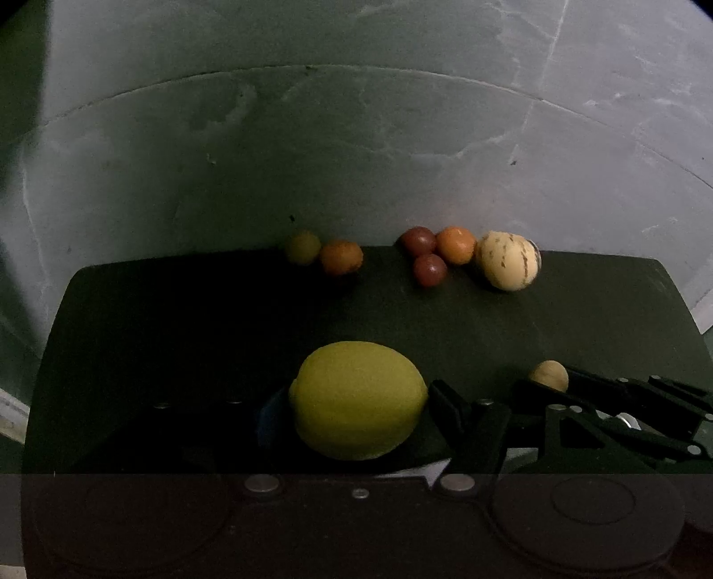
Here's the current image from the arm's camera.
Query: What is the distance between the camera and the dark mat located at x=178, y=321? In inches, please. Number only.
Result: 8.0
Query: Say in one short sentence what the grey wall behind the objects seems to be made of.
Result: It seems to be made of stone, such as marble.
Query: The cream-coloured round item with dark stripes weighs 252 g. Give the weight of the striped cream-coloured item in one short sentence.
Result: The striped cream-coloured item weighs 252 g.
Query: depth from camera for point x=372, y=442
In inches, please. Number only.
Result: 4.9
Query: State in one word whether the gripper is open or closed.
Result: Open
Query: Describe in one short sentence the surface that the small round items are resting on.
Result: They are resting on a flat, dark surface.
